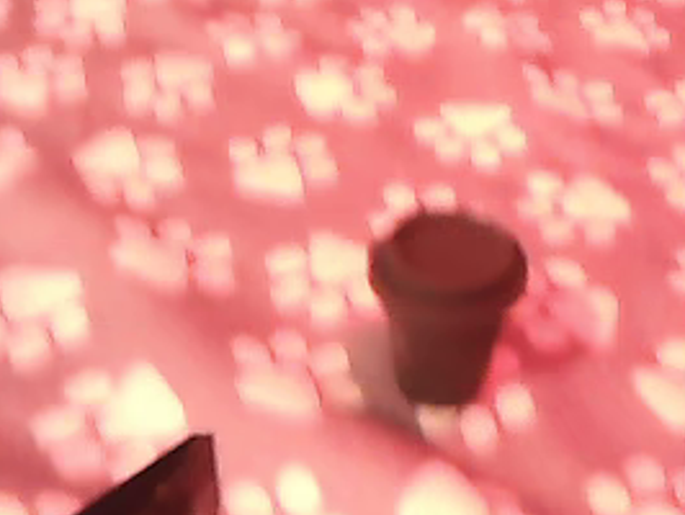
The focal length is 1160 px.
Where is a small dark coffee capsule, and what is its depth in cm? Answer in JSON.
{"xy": [446, 310], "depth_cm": 24.8}
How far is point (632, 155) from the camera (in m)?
0.364
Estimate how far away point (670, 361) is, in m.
0.294
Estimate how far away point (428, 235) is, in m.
0.262
